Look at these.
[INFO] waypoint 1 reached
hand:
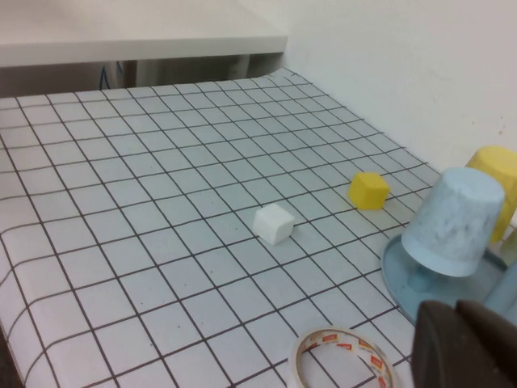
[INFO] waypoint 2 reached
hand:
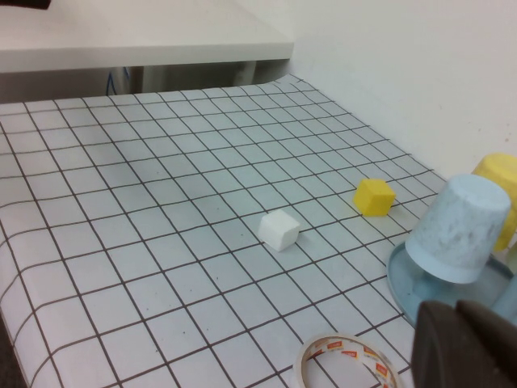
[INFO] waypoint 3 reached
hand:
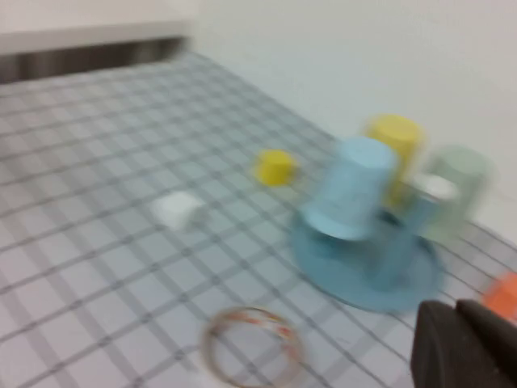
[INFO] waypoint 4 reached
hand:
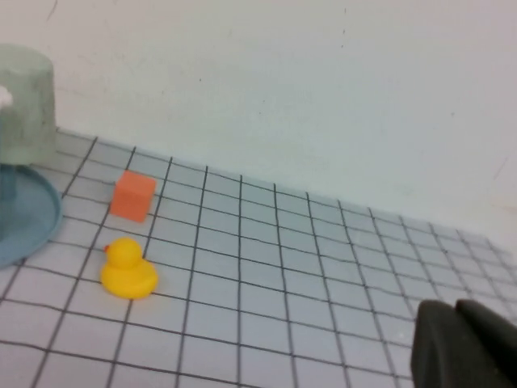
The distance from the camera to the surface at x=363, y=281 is 57.9 cm.
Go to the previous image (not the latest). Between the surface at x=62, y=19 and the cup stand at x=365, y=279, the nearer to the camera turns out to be the cup stand at x=365, y=279.
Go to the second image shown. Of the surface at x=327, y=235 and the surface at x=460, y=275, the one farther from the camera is the surface at x=327, y=235.
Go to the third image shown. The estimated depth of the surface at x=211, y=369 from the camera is 40.2 cm.
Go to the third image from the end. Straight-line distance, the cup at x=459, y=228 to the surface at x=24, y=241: 40.6 cm.
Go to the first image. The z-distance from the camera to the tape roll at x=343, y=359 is 43.7 cm.
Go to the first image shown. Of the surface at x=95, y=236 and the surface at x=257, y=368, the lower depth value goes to the surface at x=257, y=368.
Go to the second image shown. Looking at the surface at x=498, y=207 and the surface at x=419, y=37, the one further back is the surface at x=419, y=37.
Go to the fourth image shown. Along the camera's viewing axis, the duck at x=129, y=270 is 43.6 cm out.
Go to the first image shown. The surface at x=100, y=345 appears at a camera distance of 39.7 cm.
